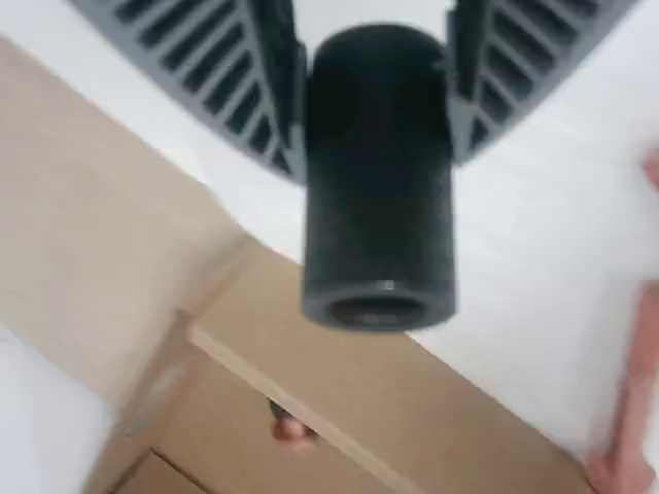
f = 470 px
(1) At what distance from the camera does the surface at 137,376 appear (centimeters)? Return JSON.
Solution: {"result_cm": 22.5}
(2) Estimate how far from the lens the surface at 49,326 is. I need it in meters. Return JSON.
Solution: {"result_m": 0.235}
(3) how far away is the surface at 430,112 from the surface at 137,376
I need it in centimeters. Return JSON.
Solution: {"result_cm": 18.7}
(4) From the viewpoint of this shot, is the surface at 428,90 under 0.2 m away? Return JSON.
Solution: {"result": true}
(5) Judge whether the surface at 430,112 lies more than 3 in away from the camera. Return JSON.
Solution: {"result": true}
